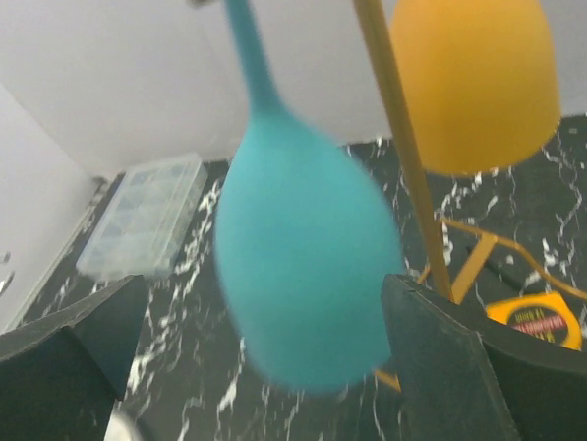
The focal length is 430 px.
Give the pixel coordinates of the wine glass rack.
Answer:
[402,139]

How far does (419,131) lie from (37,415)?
209 millimetres

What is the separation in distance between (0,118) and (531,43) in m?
0.762

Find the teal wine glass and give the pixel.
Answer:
(308,257)

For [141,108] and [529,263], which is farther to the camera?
[141,108]

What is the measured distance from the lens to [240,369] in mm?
414

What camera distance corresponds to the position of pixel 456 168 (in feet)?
0.789

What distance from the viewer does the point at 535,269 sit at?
1.247 feet

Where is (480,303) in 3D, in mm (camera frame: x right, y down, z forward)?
(162, 73, 378)

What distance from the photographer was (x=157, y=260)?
20.74 inches

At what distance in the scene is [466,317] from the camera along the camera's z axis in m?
0.102

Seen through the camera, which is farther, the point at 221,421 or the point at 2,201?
the point at 2,201

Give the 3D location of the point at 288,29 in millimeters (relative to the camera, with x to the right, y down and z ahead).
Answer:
(-6, -219, 493)

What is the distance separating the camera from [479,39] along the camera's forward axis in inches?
7.76

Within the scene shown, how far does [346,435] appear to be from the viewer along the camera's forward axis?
34.1 centimetres

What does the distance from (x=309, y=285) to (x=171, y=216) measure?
446 mm

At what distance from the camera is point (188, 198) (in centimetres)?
59.2

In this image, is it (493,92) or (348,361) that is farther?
(493,92)

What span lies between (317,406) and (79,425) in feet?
0.993
